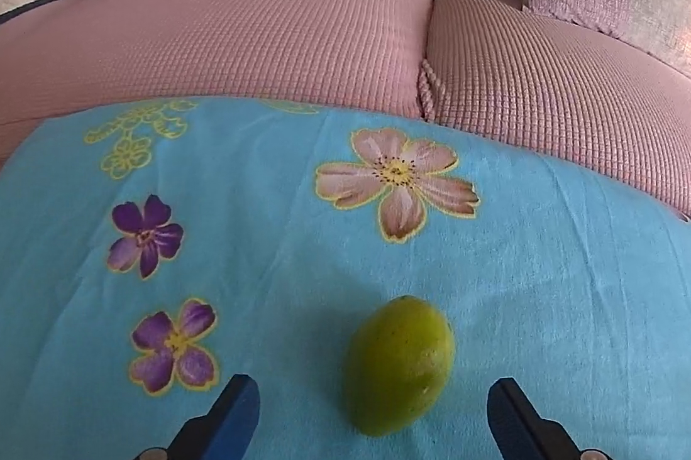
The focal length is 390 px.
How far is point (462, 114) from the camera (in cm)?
29.8
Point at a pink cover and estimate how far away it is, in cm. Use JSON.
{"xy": [564, 90], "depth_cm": 30.5}
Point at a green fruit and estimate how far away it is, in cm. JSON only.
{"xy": [400, 357], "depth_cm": 12.7}
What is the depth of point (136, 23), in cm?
31.6
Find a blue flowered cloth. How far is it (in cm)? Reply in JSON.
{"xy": [148, 252], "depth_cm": 16.1}
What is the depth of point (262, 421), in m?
0.133
